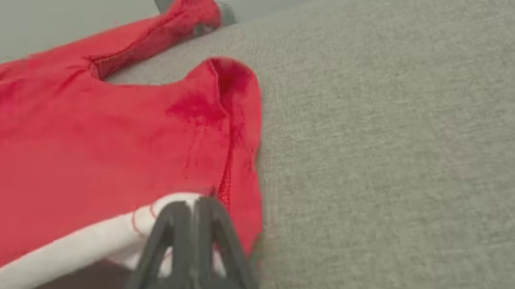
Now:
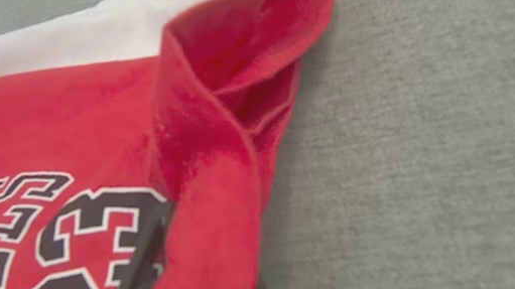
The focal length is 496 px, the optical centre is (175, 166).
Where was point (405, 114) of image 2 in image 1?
out of view
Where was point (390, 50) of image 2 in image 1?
[342, 278]
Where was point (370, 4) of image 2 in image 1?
[326, 219]
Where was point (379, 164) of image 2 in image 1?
out of view
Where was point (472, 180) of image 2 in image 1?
out of view
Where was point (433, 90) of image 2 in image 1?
out of view
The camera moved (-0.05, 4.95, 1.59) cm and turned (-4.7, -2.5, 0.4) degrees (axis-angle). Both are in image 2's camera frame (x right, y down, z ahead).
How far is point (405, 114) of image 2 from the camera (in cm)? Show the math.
Match in image 1: out of view, so can't triangulate
Depth ≈ 11.0 cm
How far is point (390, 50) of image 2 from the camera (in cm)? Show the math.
Match in image 1: (342, 278)
Lens distortion: small
Corrected for the turn = (342, 278) rotated by (4.7, 2.5, -0.4) degrees = (364, 236)
Disparity in y = 236 − 50 = 186 px
Pixels from centre = 236 − 166 = 70 px
Depth = (focal length × move down − pixels from centre × move ahead) ÷ disparity = (496 × 4.95 − 70 × 1.59) ÷ 186 = (2455.2 − 111.3) ÷ 186 = 2343.9 ÷ 186 = 12.6 cm
